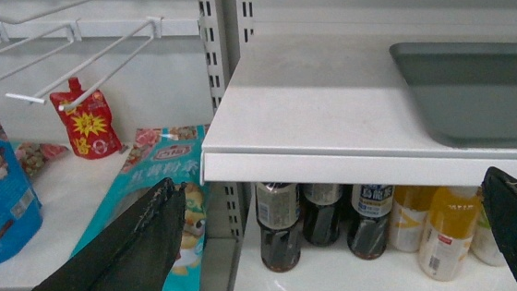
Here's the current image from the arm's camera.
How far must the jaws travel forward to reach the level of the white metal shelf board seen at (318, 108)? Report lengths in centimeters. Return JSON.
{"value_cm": 29.8}
